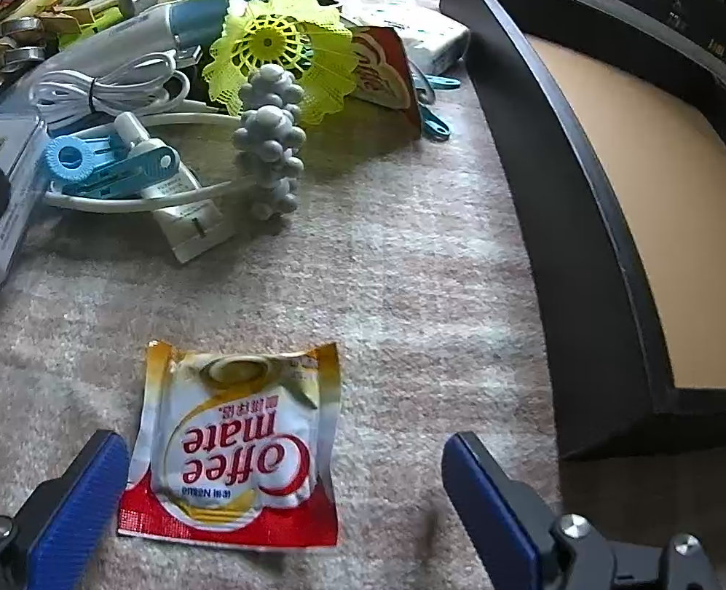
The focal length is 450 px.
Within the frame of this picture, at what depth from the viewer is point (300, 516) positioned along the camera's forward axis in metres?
0.116

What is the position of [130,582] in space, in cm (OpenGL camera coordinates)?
(-6.3, -8.3, -9.6)

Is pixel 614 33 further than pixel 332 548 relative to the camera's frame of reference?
Yes

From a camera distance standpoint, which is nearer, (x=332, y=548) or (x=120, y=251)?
(x=332, y=548)

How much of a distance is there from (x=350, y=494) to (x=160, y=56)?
0.184 meters

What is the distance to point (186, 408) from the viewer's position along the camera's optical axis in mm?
126

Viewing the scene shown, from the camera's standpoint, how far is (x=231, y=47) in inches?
6.48

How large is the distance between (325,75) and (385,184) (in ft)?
0.177

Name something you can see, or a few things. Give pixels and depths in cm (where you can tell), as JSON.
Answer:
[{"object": "yellow-green shuttlecock", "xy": [276, 45], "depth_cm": 16.2}, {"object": "grey knobbly toy", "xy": [272, 147], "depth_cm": 13.9}, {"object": "tan floor", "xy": [676, 234]}]

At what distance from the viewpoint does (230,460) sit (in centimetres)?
12.0

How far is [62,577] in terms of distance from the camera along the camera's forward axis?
2.34 inches

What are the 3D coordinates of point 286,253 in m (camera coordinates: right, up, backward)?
(-0.028, 0.015, -0.162)

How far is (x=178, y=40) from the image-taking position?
17.2 centimetres

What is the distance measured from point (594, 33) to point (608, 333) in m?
0.345

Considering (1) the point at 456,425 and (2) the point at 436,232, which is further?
(2) the point at 436,232

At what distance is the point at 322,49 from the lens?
16.8 cm

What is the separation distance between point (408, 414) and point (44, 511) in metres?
0.107

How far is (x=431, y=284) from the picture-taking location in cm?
16.6
